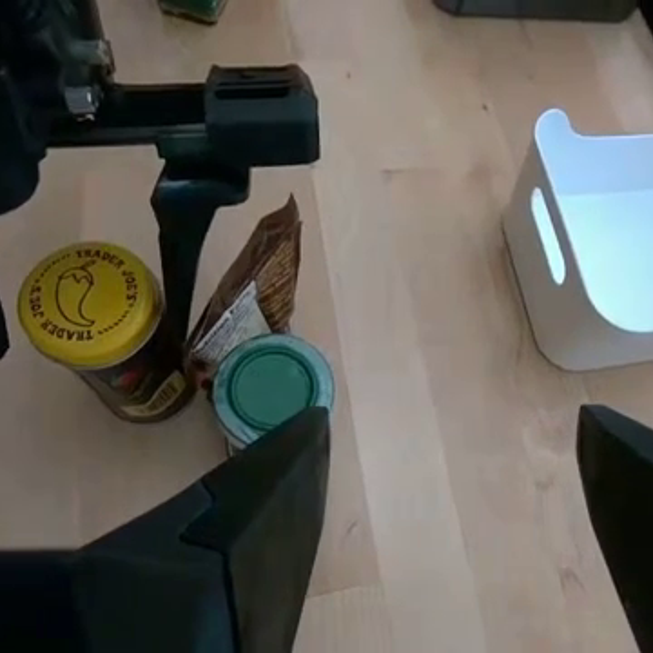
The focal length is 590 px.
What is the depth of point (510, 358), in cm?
35.4
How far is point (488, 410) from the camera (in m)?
0.339
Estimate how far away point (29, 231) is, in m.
0.338
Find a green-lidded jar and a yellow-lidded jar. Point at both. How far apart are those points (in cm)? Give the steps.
Green-lidded jar: pixel (272, 378), depth ≈ 21.7 cm
Yellow-lidded jar: pixel (91, 296), depth ≈ 21.7 cm
Offset in the image plane ≈ 7.4 cm
Depth offset = 21.7 - 21.7 = 0.0 cm
Distance = √(offset in the image plane² + depth offset²) = √(7.4² + 0.0²) = 7.4 cm
